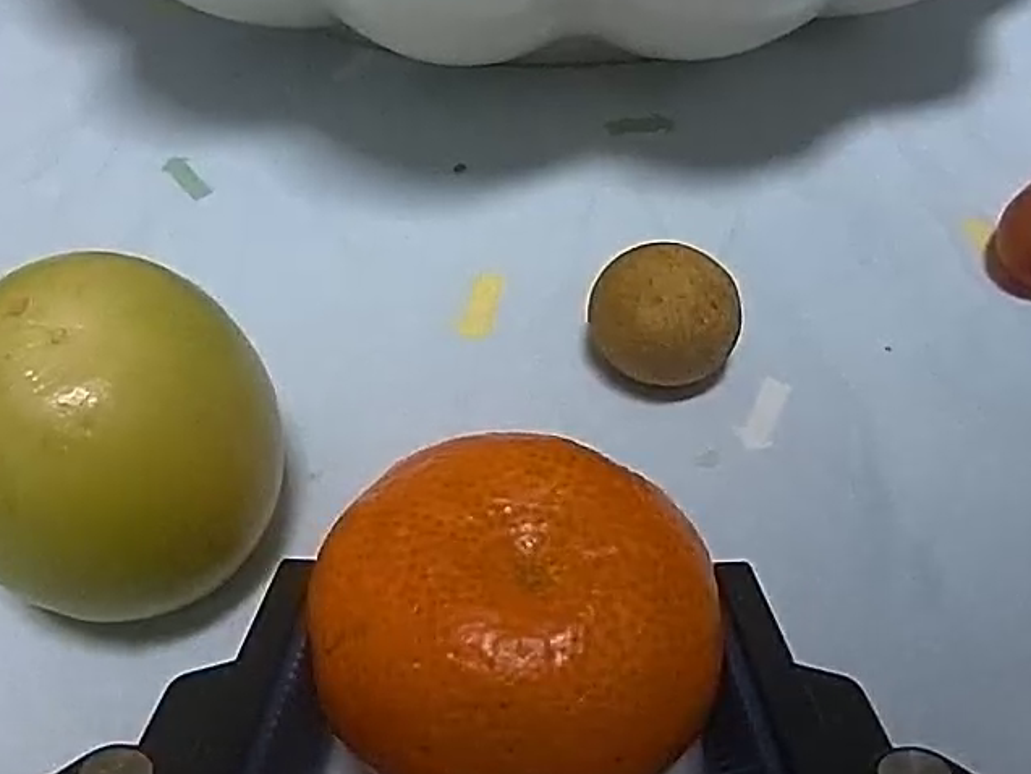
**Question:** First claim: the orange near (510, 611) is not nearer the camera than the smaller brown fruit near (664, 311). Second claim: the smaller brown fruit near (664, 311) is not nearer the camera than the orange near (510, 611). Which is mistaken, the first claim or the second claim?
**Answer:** The first claim.

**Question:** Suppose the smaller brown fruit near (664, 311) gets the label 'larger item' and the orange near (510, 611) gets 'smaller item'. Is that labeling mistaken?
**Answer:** Yes.

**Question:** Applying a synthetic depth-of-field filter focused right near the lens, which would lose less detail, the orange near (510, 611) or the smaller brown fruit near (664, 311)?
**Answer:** The orange.

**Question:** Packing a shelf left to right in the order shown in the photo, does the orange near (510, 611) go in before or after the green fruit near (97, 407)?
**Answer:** After.

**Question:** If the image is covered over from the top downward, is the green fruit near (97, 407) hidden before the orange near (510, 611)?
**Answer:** Yes.

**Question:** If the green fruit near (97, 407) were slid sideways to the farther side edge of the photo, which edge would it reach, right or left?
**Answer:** Right.

